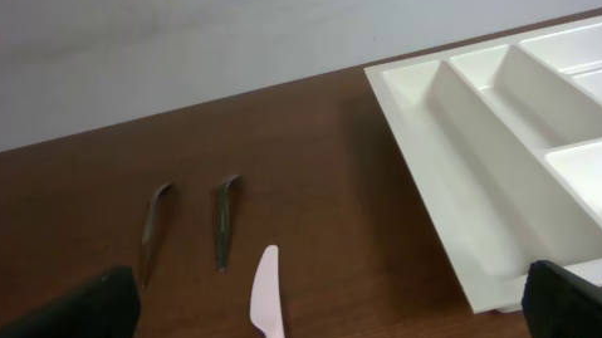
### In which lateral direction, left or right, does the pale plastic knife at pixel (264, 304) sit relative to the gripper?
Confirmed: left.

### image from the wrist: is it up or down to get on the pale plastic knife at pixel (264, 304)
It has to go down to point at the pale plastic knife at pixel (264, 304).

### After going 0.09 m forward, am I still short of the pale plastic knife at pixel (264, 304)? Return a boolean.
true

